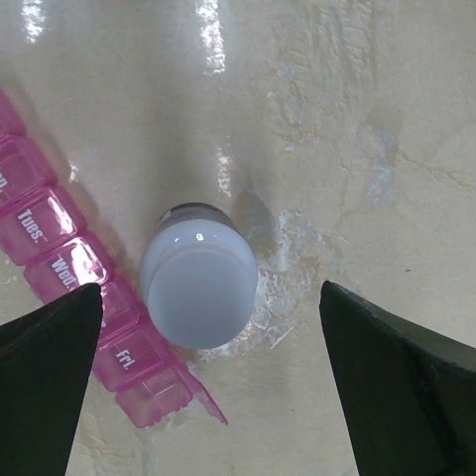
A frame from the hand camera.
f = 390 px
(1) What's the horizontal direction, as seen in this image, that the pink organiser at (4,178) should be moved to line up with the gripper?
Solution: Right
(2) quick one: in the image, would the pink organiser at (4,178) go down or up to get to the small white-capped bottle?
Solution: Down
(3) What horizontal direction, left or right, takes the pink organiser at (4,178) to the small white-capped bottle in this picture?
Solution: Right
(4) Along the gripper's pointing axis, does a displacement of 3.7 inches leave the fingertips short of the plane level with the pink organiser at (4,178)?
Solution: No
